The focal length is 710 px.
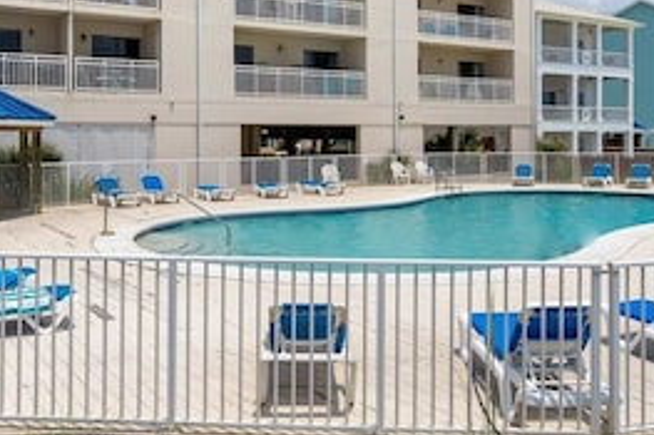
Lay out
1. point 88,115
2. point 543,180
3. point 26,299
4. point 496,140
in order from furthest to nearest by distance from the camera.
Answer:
point 496,140 → point 543,180 → point 88,115 → point 26,299

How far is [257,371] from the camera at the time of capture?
21.0ft

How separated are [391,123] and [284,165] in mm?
6448

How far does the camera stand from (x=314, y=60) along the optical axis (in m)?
28.7

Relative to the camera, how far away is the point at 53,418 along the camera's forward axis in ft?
18.1

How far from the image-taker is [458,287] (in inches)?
412

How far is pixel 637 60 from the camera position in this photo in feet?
188

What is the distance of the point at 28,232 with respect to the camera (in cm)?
1538

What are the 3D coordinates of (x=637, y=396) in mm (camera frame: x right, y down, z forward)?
(2587, 1443, 6226)

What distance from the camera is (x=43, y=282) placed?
10.4 meters

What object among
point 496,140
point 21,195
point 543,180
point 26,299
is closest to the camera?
point 26,299

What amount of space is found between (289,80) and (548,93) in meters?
18.3

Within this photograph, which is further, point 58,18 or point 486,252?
point 58,18

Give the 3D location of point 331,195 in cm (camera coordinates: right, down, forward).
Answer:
(15, -85, 2333)

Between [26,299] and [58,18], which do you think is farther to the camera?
[58,18]

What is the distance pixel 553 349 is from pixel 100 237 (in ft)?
35.5

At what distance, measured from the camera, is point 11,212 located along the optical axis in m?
18.1

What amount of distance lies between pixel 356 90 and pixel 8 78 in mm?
12851

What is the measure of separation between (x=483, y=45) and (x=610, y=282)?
27529mm

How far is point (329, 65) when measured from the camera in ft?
94.9

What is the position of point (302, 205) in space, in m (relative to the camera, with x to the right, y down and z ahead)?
(-0.74, -0.47, 20.94)

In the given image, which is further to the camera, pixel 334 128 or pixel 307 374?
pixel 334 128

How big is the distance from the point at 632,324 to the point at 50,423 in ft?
19.0
